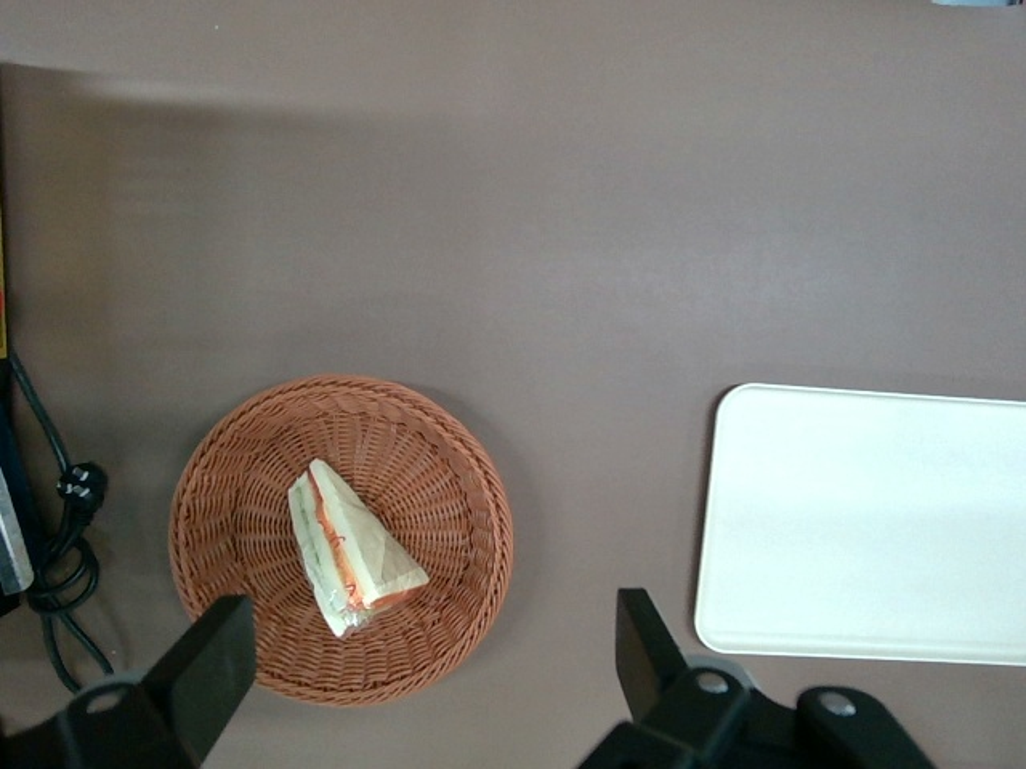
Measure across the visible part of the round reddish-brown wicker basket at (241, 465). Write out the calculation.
Physical size ≈ 29.2 cm
Edges: (223, 419), (466, 657)
Size in the image = √((466 − 223)² + (657 − 419)²) = 340 px
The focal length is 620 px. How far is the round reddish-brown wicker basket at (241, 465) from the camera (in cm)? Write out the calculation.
Depth = focal length × physical size ÷ size in the image = 620 × 29.2 ÷ 340 = 53.2 cm
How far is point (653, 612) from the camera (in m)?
0.13
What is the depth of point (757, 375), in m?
0.59
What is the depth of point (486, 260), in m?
0.57
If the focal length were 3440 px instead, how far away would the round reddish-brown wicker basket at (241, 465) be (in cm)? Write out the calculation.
Depth = focal length × physical size ÷ size in the image = 3440 × 29.2 ÷ 340 = 295.4 cm
